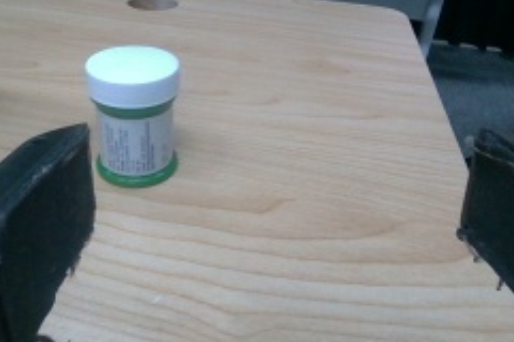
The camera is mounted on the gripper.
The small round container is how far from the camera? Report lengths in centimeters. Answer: Close to 20.0 centimetres.
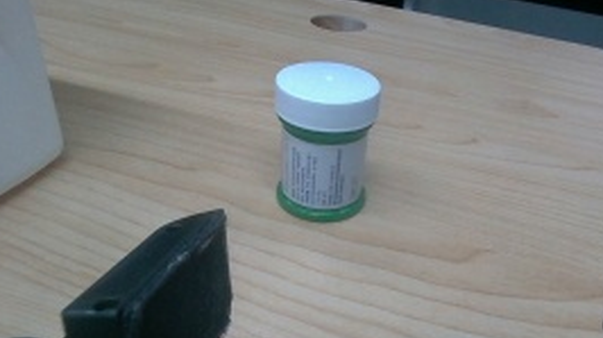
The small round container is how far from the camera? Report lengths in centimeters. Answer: Close to 18.2 centimetres.
